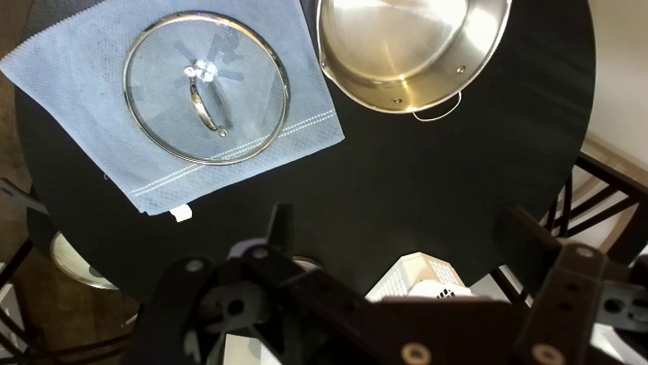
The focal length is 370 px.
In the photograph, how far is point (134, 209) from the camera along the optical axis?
0.701 metres

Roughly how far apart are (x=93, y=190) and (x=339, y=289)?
0.715 metres

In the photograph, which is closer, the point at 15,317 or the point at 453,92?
the point at 453,92

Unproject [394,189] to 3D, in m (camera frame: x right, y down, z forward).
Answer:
(0.137, 0.011, 0.746)

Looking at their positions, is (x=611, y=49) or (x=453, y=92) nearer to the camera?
(x=453, y=92)

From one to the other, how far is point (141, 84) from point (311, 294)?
0.588 m

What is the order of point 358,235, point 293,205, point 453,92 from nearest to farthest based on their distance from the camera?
1. point 453,92
2. point 293,205
3. point 358,235

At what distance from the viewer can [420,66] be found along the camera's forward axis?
604mm

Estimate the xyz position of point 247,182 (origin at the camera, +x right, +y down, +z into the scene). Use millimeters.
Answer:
(-146, -3, 694)

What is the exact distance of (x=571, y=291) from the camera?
0.091 meters

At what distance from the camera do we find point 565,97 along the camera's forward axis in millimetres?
681

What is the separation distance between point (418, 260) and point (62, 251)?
3.116 feet

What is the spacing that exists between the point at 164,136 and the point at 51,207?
270 millimetres

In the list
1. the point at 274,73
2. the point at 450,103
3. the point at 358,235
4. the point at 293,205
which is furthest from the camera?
the point at 358,235

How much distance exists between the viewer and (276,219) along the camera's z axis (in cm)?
14.1

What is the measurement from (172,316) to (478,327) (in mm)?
72

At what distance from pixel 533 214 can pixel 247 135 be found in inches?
25.66

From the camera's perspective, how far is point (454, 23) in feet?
1.890

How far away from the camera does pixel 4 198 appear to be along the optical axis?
4.708 ft

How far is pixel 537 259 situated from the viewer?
0.129 metres

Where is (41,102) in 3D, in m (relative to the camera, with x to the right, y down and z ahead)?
(-0.433, -0.124, 0.565)

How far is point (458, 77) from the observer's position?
55.0 centimetres
